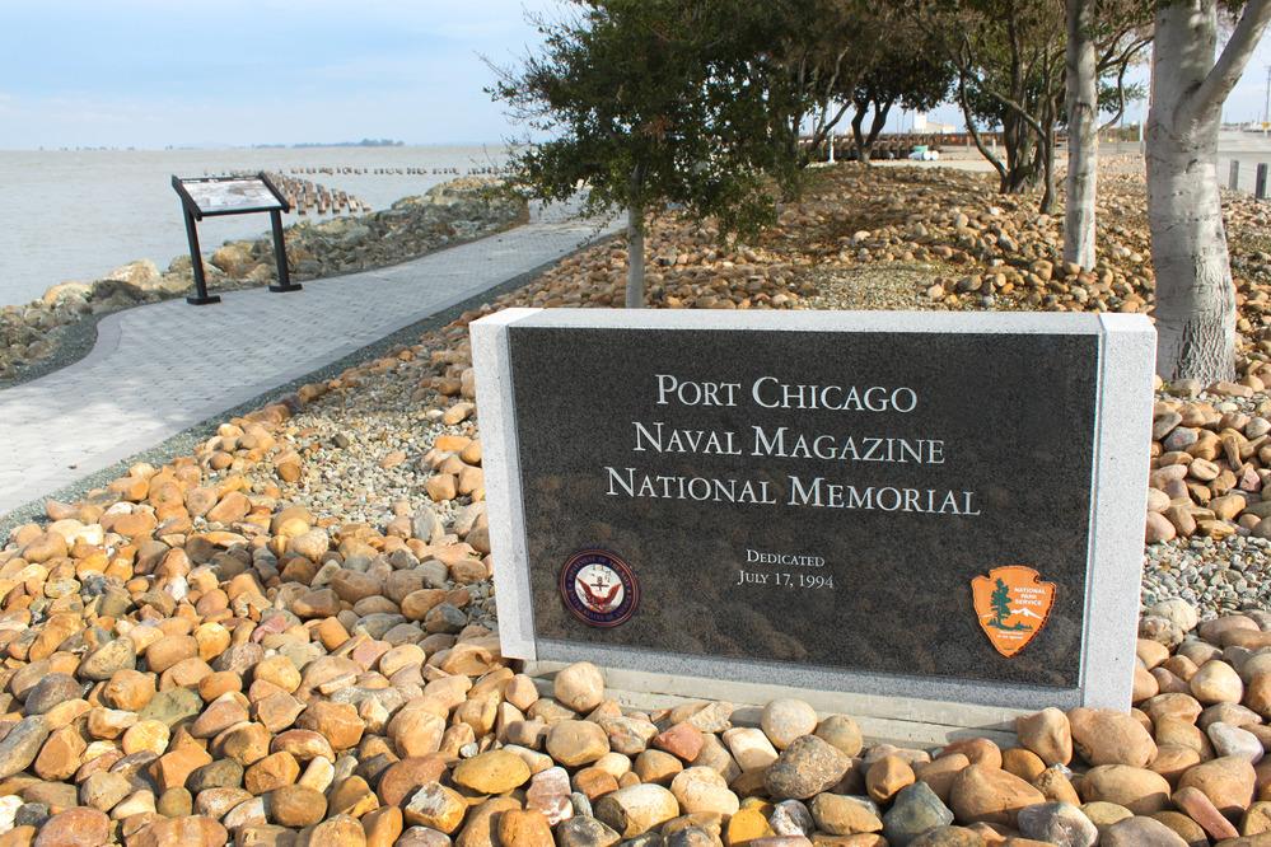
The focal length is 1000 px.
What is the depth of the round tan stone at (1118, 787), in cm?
276.4
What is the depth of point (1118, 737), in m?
2.94
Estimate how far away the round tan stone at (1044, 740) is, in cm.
299.4
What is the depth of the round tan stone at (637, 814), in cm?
281.4
